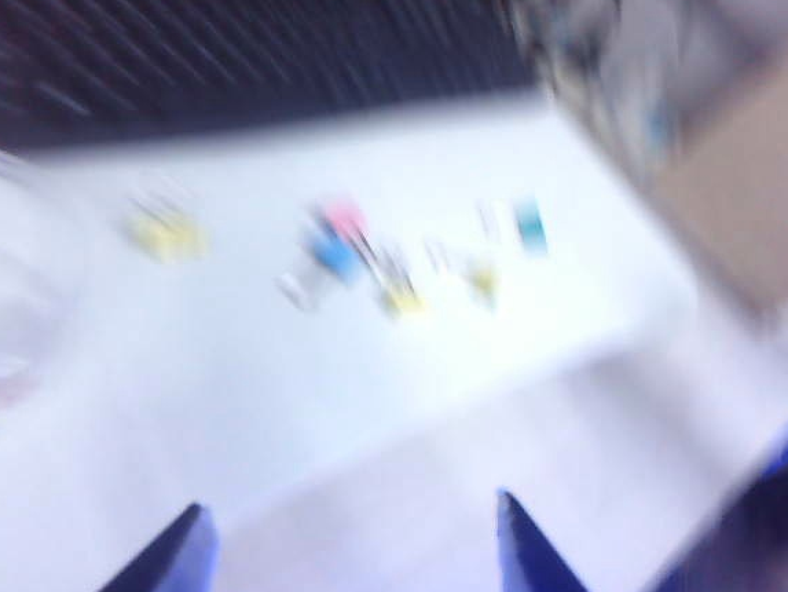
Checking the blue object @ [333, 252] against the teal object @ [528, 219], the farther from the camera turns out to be the teal object.
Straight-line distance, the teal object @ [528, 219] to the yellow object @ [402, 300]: 15 cm.
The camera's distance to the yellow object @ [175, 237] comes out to 32 cm.
